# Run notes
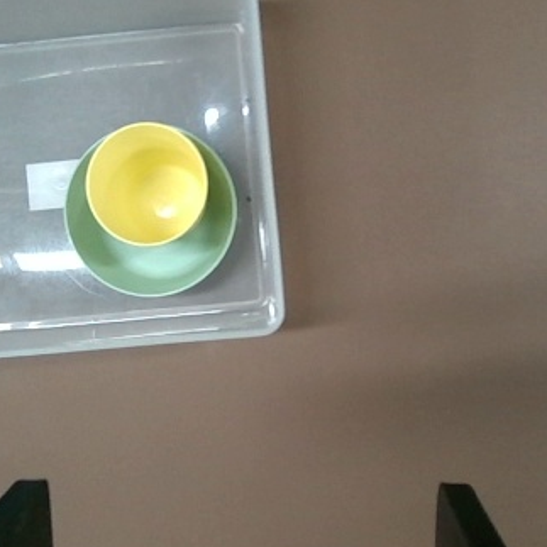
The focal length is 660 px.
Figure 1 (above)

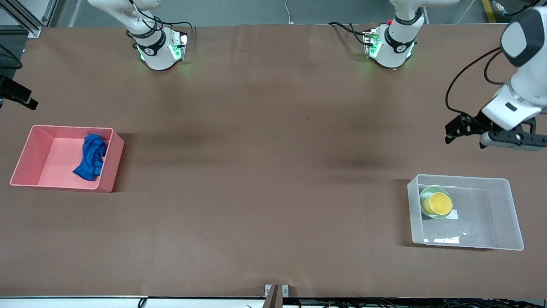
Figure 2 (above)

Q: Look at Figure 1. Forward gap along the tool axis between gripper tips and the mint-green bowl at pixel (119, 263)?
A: Approximately 32.5 centimetres
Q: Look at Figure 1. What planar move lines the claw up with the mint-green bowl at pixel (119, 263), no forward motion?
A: Left by 11.2 centimetres, then up by 4.2 centimetres
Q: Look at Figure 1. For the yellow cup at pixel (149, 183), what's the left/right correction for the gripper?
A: Left by 8.0 centimetres
